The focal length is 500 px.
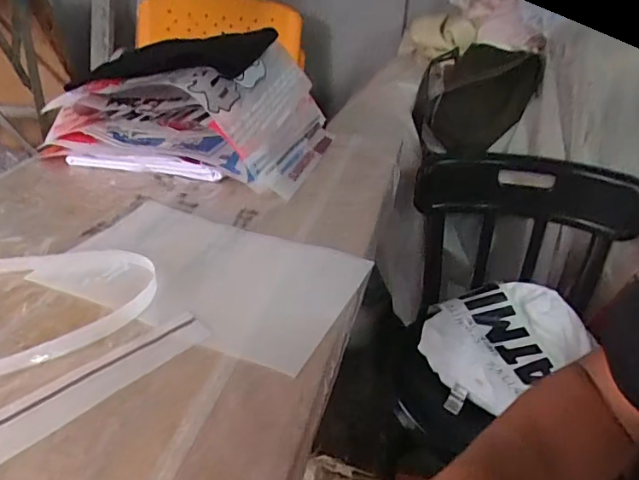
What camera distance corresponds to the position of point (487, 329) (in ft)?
2.970

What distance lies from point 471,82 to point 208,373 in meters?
0.890

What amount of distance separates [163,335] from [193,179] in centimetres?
34.0

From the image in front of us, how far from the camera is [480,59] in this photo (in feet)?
3.580

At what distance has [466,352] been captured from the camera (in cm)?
86.0

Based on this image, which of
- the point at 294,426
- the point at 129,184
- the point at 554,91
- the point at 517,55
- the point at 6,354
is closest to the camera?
the point at 294,426

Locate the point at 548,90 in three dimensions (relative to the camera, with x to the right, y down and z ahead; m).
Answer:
(0.444, -0.290, 0.965)

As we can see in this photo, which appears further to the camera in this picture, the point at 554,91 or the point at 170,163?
the point at 554,91

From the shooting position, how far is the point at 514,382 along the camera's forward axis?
0.809m

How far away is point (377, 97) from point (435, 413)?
0.701m

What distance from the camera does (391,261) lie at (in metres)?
1.037

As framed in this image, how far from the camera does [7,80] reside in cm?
136.3

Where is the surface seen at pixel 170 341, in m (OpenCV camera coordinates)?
(-0.132, 0.089, 0.440)

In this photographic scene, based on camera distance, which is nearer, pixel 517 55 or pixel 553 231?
pixel 553 231

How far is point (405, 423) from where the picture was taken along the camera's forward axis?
0.846 metres

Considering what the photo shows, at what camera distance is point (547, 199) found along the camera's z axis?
94.9 cm

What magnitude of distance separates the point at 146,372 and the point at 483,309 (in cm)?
70.4

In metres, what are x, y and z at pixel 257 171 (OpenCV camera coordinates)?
(-0.085, -0.094, 0.679)

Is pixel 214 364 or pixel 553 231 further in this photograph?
pixel 553 231

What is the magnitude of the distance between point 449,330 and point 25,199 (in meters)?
0.714

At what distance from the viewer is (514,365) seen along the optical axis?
0.843 meters

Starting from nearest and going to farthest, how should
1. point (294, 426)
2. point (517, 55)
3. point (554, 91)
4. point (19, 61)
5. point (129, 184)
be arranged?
point (294, 426) < point (129, 184) < point (554, 91) < point (517, 55) < point (19, 61)

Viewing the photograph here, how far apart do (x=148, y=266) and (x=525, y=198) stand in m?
0.732
